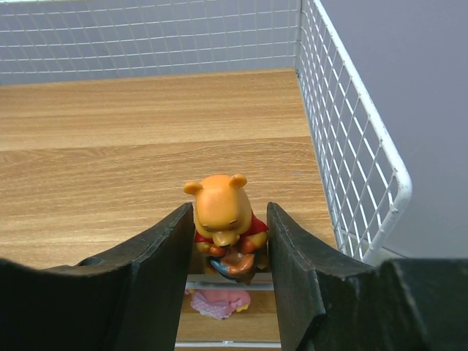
Operator: how far is the orange-yellow bear toy away from the gripper tips
(Unit: metres) Tell me briefly.
Robot: Roughly 0.038 m.
